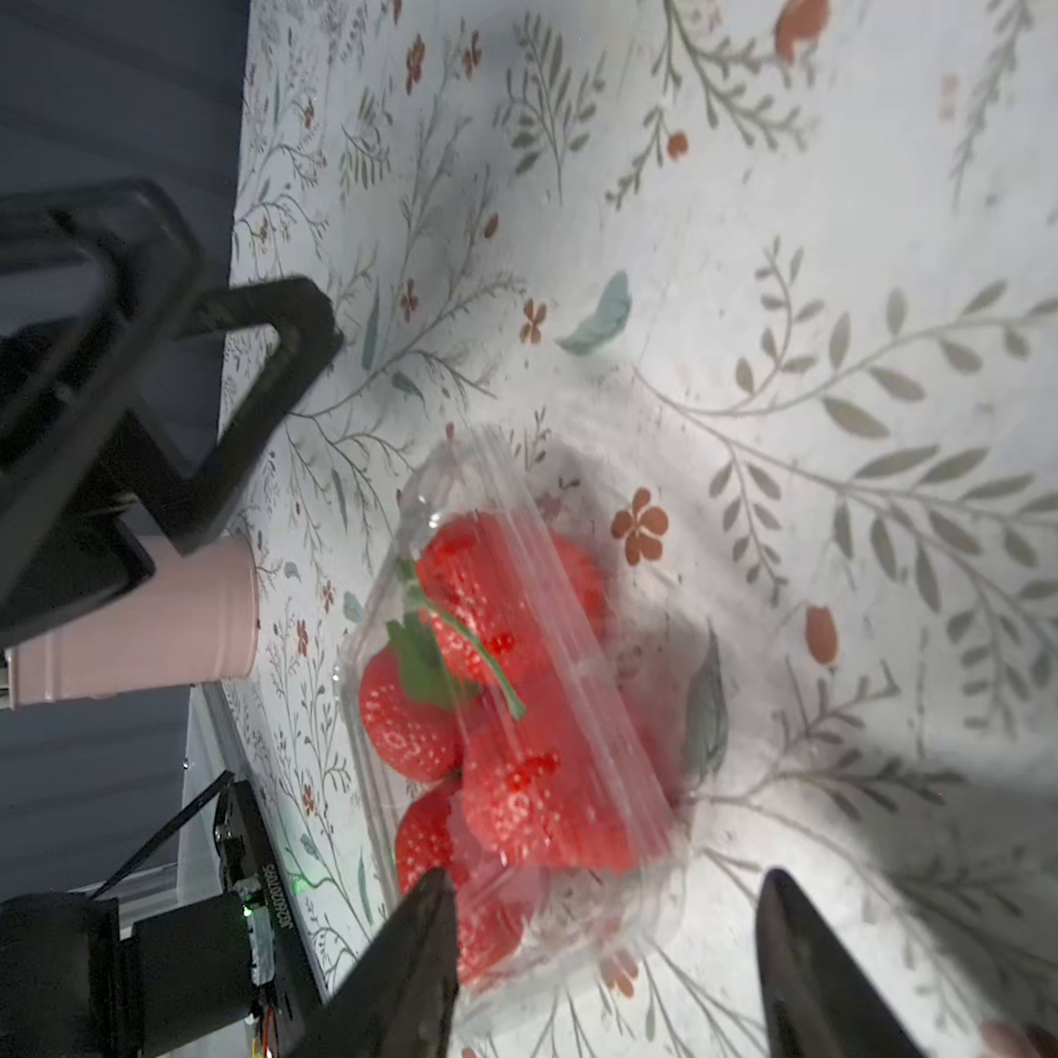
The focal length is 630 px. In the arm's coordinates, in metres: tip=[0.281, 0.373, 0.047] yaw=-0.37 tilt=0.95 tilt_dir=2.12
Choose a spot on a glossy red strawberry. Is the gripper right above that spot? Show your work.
Glossy red strawberry: pixel (388, 707)
Going straight down, the gripper lands at: (614, 904)
Error right in the picture ≈ -0.077 m
Error up in the picture ≈ 0.018 m
Picture right, in the arm's axes = (cos(yaw), sin(yaw)) = (cos(-0.37), sin(-0.37)) = (0.932, -0.362)
Picture up, in the arm's axes = (-sin(yaw), cos(yaw)) = (0.362, 0.932)
Move = error right × picture right + error up × picture up = -0.077 × (0.932, -0.362) + 0.018 × (0.362, 0.932) = (-0.065, 0.045) m
Goal = tip + move = (0.281, 0.373) + (-0.065, 0.045) = (0.216, 0.418) m
Length of the move = √((-0.065)² + 0.045²) = 0.079 m
Lined up (within 0.02 m)? 0.079 ≥ 0.02, so no
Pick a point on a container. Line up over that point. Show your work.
Container: pixel (555, 826)
Going straight down, the gripper lands at: (614, 904)
Error right in the picture ≈ -0.023 m
Error up in the picture ≈ 0.004 m
Picture right, in the arm's axes = (cos(yaw), sin(yaw)) = (cos(-0.37), sin(-0.37)) = (0.932, -0.362)
Picture up, in the arm's axes = (-sin(yaw), cos(yaw)) = (0.362, 0.932)
Move = error right × picture right + error up × picture up = -0.023 × (0.932, -0.362) + 0.004 × (0.362, 0.932) = (-0.020, 0.012) m
Goal = tip + move = (0.281, 0.373) + (-0.020, 0.012) = (0.261, 0.385) m
Length of the move = √((-0.020)² + 0.012²) = 0.023 m
Already lined up (within 0.02 m)? 0.023 ≥ 0.02, so no
